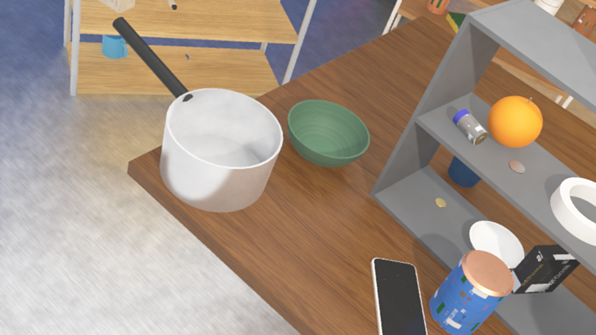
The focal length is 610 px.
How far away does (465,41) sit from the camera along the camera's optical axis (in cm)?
81.1

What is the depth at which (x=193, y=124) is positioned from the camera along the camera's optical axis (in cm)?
96.5

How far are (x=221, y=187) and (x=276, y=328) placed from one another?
74.0 centimetres

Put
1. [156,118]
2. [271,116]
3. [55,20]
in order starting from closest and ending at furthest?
[271,116] < [156,118] < [55,20]

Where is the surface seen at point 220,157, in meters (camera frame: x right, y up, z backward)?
(-0.122, 0.015, -0.962)

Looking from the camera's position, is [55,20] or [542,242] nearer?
[542,242]

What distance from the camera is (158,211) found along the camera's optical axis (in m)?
1.641

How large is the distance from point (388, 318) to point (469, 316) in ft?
0.354

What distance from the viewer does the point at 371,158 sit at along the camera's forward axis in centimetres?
107.3

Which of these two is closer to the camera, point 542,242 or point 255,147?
point 255,147

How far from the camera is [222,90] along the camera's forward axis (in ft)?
3.069

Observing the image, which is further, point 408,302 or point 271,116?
point 271,116

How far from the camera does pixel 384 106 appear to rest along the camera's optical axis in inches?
47.13

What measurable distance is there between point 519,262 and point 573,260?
8.5cm

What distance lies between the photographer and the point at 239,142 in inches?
39.27

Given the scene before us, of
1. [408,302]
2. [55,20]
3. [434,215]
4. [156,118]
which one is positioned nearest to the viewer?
[408,302]

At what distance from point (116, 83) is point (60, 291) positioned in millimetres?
763

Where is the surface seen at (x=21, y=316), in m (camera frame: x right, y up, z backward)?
(-0.602, -0.324, -1.332)

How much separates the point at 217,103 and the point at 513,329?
21.80 inches

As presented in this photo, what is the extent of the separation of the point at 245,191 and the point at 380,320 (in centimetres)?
25.8

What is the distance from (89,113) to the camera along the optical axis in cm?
182.5

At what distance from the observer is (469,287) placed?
78.9 cm

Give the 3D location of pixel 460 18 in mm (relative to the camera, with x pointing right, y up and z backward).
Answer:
(579, 530, -2177)
